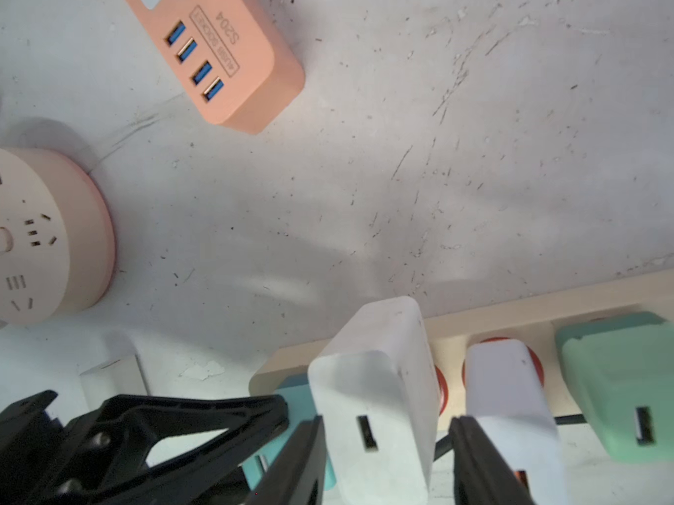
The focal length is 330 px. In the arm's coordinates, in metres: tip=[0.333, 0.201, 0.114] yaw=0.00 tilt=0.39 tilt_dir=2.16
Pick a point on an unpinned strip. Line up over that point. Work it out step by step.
Unpinned strip: pixel (495, 317)
Where the gripper would land: (396, 405)
Error right in the image ≈ 0.037 m
Error up in the image ≈ 0.009 m
Image right, in the arm's axes = (cos(yaw), sin(yaw)) = (cos(0.00), sin(0.00)) = (1.000, 0.000)
Image up, in the arm's axes = (-sin(yaw), cos(yaw)) = (0.000, 1.000)
Move = error right * image right + error up * image up = 0.037 * (1.000, 0.000) + 0.009 * (0.000, 1.000) = (0.037, 0.009) m
Goal = tip + move = (0.333, 0.201) + (0.037, 0.009) = (0.370, 0.210) m
Distance to move = sqrt(0.037^2 + 0.009^2) = 0.038 m
Lined up before moving (within 0.02 m)? 0.038 >= 0.02, so no
